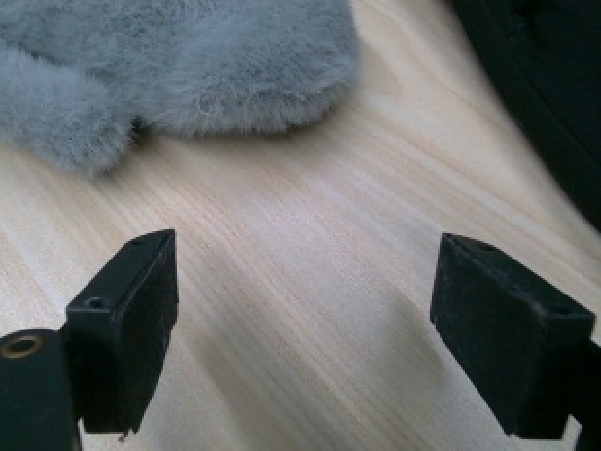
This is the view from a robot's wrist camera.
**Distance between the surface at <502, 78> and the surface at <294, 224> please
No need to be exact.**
3 in

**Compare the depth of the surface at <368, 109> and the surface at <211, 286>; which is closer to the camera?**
the surface at <211, 286>

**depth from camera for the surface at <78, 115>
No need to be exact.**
5 in

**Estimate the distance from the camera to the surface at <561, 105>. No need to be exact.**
5 in

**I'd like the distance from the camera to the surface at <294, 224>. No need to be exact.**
5 in

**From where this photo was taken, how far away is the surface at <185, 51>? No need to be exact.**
5 in

